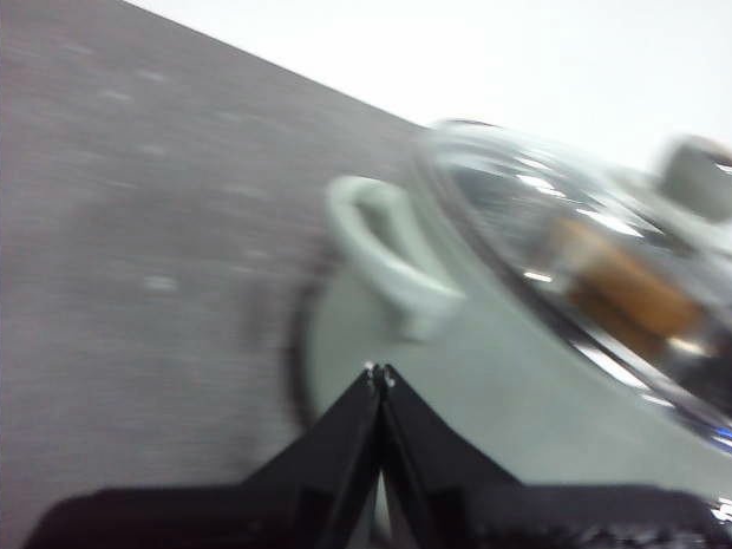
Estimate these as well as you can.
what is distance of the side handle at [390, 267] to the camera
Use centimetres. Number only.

18.0

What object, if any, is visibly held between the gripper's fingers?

No object is visibly held between the gripper's fingers.

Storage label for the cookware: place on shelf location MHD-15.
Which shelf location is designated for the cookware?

The designated shelf location for the cookware is MHD-15.

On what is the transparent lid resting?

On the pale pot

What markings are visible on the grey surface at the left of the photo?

The grey surface has scattered, blurry pale flecks.

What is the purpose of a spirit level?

A spirit level is used to determine whether a surface is horizontal or vertical.

